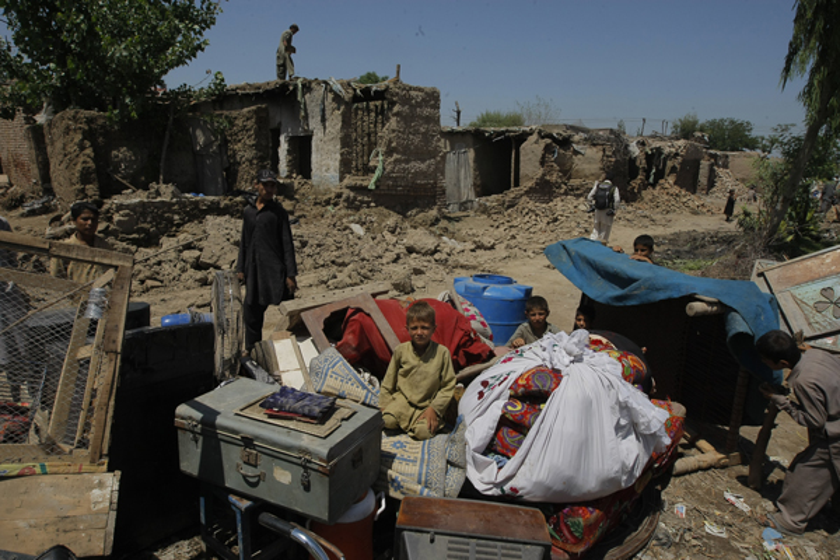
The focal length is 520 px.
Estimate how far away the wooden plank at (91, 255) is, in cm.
208.2
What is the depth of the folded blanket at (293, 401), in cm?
243.1
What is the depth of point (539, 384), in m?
2.824
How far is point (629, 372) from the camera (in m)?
3.281
